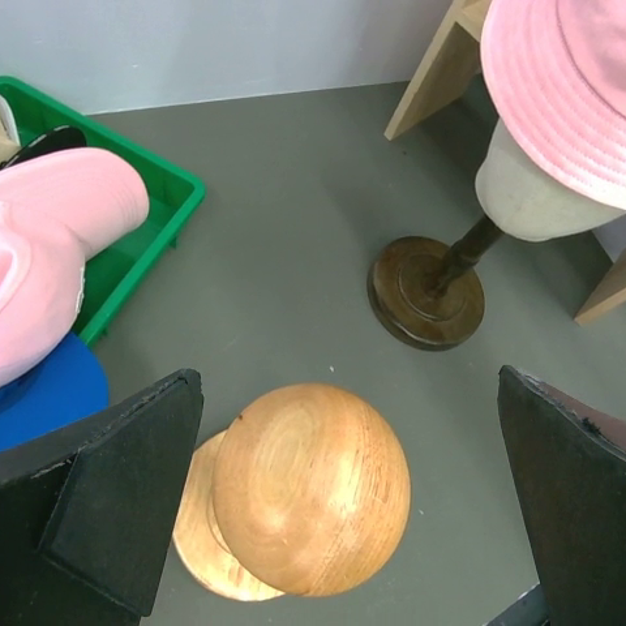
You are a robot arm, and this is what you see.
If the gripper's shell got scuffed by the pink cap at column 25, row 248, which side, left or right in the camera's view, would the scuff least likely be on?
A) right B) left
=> A
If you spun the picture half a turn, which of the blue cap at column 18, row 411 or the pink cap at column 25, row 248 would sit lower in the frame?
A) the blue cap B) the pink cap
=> B
